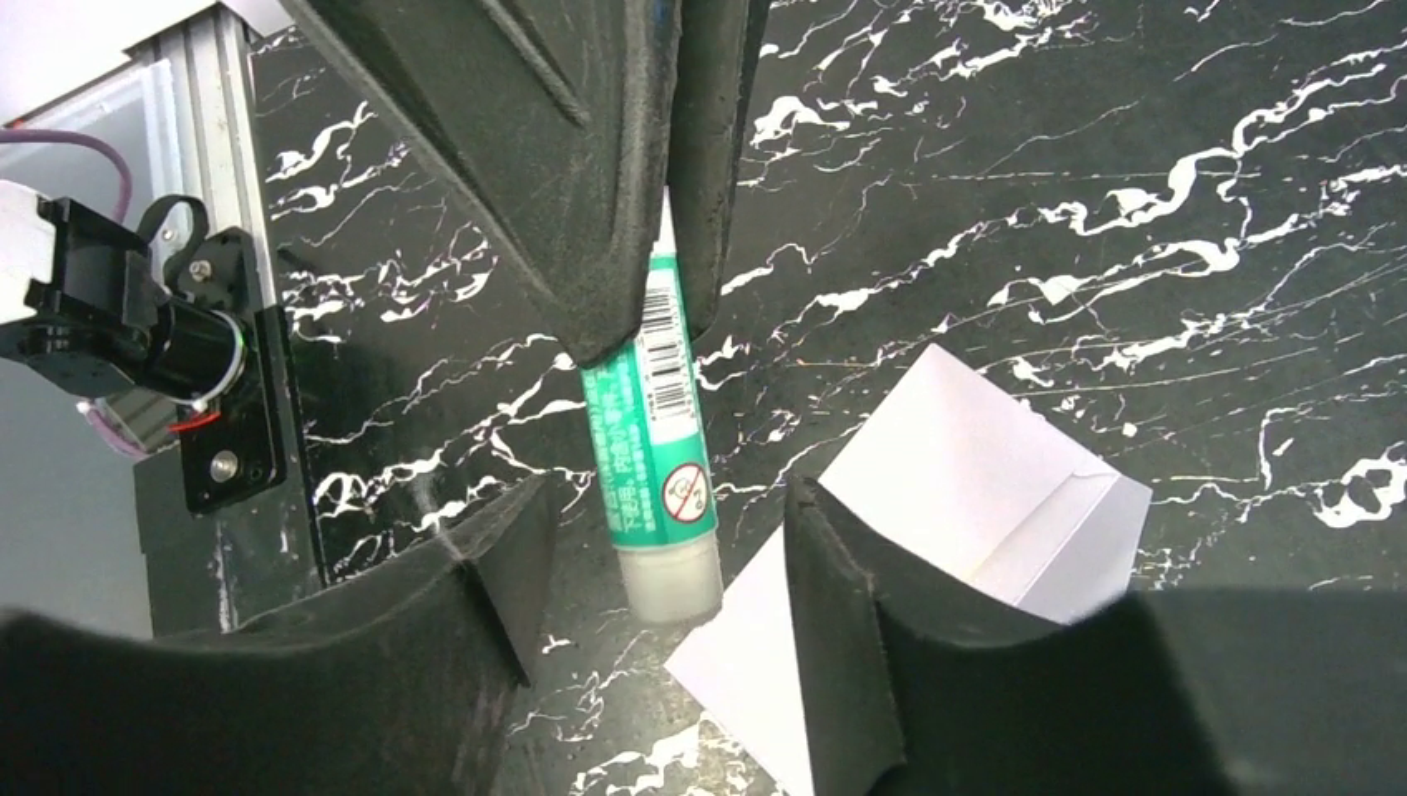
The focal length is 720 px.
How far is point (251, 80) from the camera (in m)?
0.556
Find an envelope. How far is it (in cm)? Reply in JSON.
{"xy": [959, 473], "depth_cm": 36.0}
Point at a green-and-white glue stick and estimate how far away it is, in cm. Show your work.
Position in the image: (642, 393)
Edges: (590, 421), (697, 405)
Size in pixels = sqrt((697 - 590)^2 + (421 - 405)^2) = 108 px
True size: about 1.8 cm
Distance from the camera = focal length * true size / size in pixels = 720 * 1.8 / 108 = 12.0 cm
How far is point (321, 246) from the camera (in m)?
0.496
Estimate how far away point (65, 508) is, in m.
0.491
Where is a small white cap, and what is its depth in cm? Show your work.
Position in the image: (671, 572)
Edges: (625, 589), (720, 573)
Size in pixels = sqrt((720 - 625)^2 + (589 - 573)^2) = 96 px
True size: about 1.7 cm
Distance from the camera = focal length * true size / size in pixels = 720 * 1.7 / 96 = 12.8 cm
